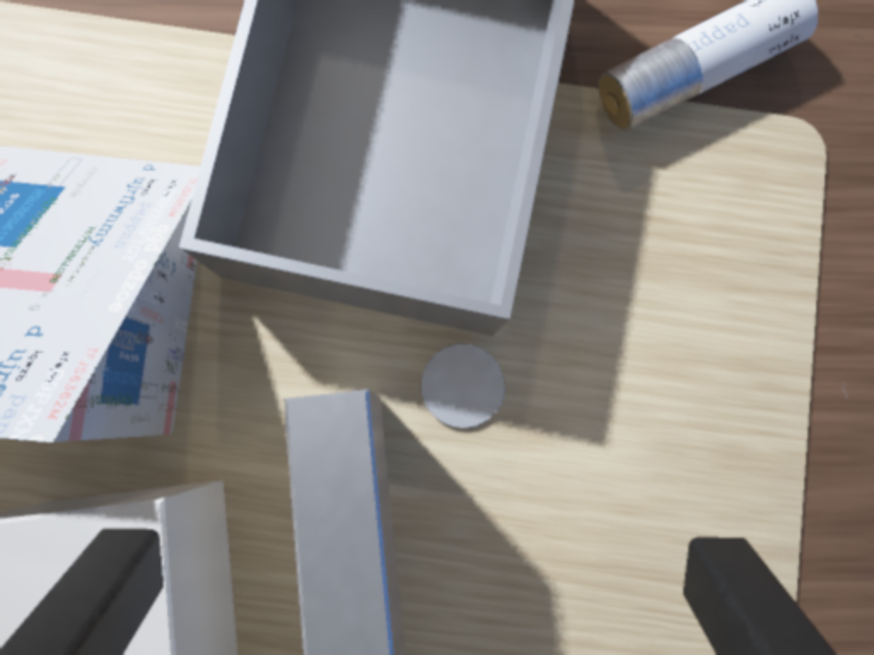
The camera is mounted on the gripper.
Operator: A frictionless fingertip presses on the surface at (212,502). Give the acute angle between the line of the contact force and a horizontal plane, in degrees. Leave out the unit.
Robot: 0
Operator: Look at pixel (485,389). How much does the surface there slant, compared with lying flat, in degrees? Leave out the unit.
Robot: 0
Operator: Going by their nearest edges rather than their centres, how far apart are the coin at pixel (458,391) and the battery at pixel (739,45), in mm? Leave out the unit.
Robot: 79
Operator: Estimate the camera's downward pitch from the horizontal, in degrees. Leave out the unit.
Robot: 82
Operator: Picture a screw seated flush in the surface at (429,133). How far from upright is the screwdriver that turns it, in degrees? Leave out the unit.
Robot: 0
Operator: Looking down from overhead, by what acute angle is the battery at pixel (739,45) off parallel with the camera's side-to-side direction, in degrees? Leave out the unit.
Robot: 28
